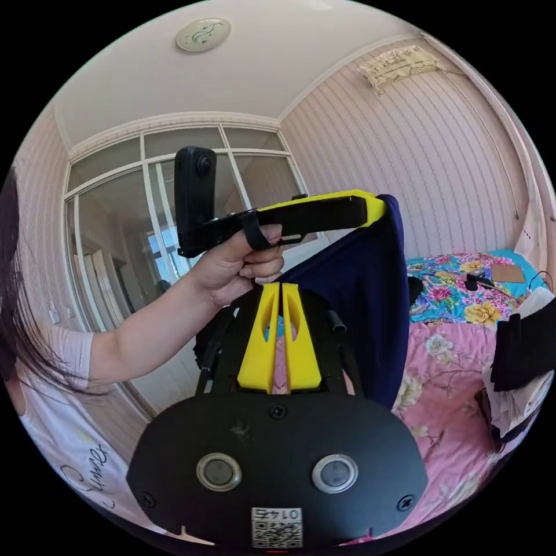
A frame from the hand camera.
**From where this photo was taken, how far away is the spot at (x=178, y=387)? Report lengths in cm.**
117.5 centimetres

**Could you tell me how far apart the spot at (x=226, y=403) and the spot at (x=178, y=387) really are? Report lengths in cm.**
170.4 centimetres

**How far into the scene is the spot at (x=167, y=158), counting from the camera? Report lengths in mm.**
1086 millimetres

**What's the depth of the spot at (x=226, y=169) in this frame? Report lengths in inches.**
59.5 inches

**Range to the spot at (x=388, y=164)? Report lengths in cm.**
114.8 centimetres

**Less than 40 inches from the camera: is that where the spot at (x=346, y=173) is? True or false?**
False

